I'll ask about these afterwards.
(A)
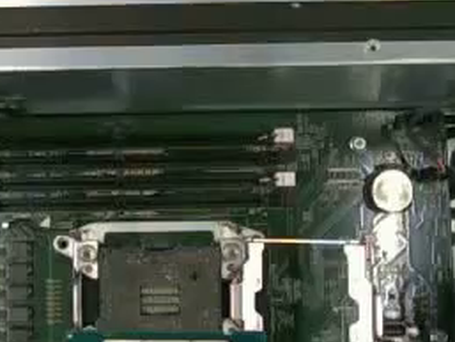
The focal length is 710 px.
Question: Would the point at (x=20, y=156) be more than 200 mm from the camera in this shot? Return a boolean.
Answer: True

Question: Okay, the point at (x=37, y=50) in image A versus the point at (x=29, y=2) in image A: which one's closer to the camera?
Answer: point at (x=37, y=50) in image A

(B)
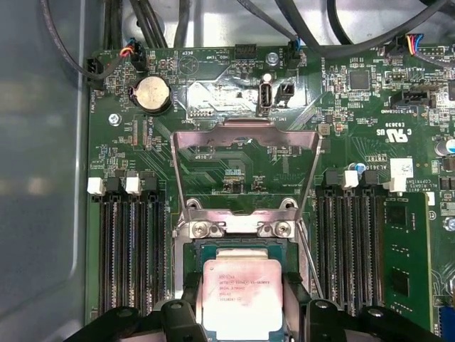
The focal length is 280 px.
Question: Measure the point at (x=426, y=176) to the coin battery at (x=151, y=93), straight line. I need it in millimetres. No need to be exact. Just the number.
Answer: 166

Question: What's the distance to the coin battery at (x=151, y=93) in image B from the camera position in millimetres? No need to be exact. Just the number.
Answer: 163

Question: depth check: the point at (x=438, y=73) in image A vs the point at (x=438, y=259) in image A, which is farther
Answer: point at (x=438, y=259) in image A

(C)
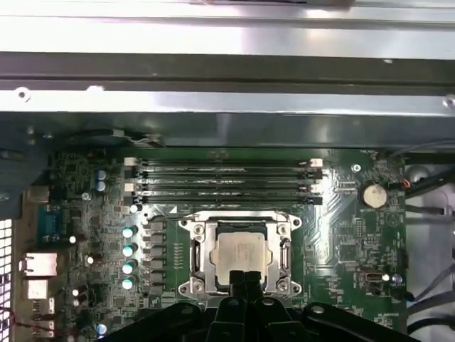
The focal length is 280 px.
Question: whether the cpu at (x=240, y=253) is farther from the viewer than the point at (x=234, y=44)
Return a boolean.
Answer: False

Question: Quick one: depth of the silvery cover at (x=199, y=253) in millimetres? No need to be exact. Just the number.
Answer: 230

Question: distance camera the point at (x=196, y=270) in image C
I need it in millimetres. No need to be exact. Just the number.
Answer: 232

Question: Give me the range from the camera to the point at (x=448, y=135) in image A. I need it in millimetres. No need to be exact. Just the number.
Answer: 381

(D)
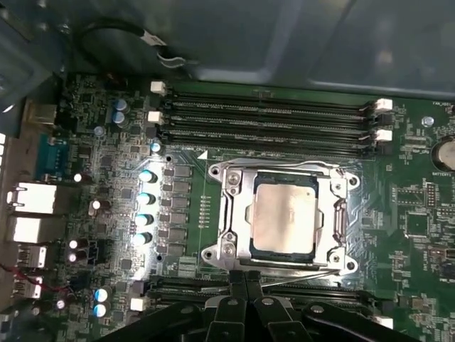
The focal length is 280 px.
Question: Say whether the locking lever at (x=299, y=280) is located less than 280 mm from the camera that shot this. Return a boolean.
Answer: True

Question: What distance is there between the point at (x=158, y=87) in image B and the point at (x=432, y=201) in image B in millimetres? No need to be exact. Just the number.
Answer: 172

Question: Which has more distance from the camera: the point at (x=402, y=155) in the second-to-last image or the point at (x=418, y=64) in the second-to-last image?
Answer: point at (x=402, y=155) in the second-to-last image

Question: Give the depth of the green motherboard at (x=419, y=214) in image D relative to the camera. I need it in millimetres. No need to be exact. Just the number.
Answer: 190

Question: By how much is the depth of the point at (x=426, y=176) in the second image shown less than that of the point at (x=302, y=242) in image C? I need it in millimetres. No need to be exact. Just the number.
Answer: 76

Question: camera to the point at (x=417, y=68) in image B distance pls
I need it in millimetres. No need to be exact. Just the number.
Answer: 167

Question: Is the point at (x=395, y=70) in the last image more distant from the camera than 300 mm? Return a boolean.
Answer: False

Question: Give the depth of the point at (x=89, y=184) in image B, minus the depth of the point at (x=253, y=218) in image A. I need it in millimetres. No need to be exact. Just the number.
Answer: -202

